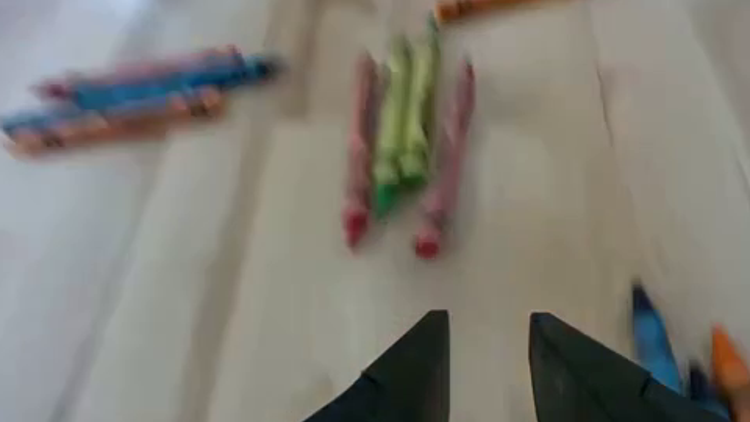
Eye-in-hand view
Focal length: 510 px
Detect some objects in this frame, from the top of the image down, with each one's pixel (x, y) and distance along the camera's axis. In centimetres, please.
dark blue crayon: [252, 69]; 21.7 cm
red crayon: [63, 88]; 22.3 cm
yellow-green crayon: [392, 113]; 19.3 cm
yellow-green crayon: [413, 161]; 18.0 cm
red crayon: [439, 200]; 17.1 cm
red crayon: [357, 210]; 17.1 cm
blue crayon: [653, 350]; 13.9 cm

